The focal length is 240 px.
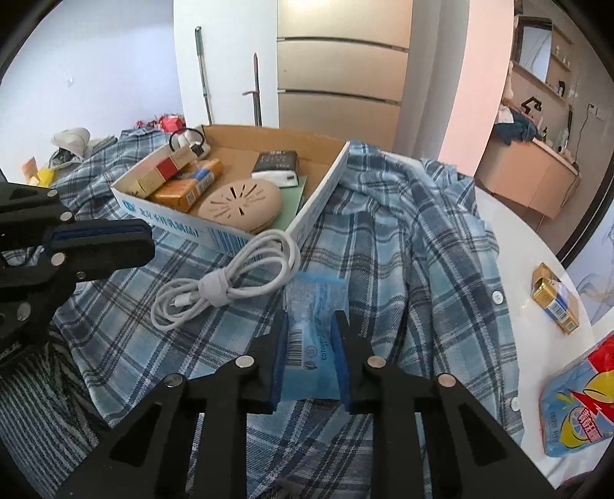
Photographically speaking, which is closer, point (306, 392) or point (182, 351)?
point (306, 392)

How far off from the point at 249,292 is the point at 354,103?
0.963m

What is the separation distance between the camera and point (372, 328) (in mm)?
154

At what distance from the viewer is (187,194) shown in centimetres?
22.1

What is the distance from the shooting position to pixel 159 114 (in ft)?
7.567

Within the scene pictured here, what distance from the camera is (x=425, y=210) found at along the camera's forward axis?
18.3cm

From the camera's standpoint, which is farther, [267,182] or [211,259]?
[267,182]

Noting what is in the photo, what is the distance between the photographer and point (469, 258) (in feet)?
0.481

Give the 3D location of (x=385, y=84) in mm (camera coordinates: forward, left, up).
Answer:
(719, -316, 685)

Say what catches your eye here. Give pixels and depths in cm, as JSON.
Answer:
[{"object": "plaid shirt", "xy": [422, 245], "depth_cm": 18.4}, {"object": "cardboard box", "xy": [172, 222], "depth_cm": 18.9}]

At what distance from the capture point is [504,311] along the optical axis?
0.488 feet

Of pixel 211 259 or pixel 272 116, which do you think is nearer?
pixel 211 259

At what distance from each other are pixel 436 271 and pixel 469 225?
7.9 centimetres

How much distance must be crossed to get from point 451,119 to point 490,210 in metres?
0.863

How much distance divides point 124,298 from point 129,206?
113 millimetres

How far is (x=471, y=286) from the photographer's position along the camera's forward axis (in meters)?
0.135

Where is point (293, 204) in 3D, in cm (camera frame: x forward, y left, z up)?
(22.6, 1.2, 5.1)

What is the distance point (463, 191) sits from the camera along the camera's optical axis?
0.794 ft
